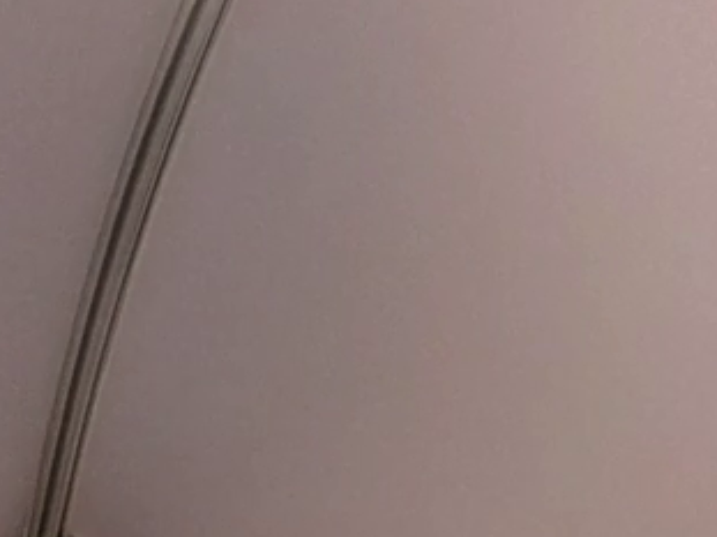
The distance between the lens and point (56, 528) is 71.7 cm.
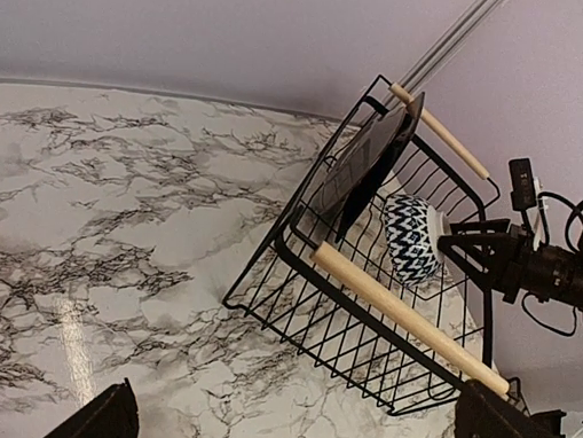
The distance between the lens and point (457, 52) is 76.8 cm.
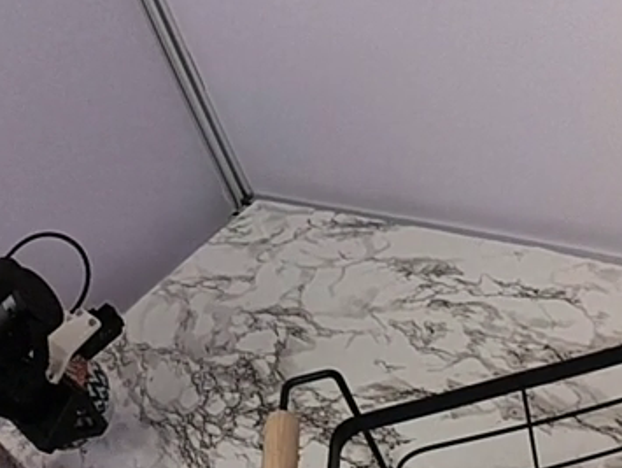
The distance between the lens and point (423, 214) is 78.5 cm.
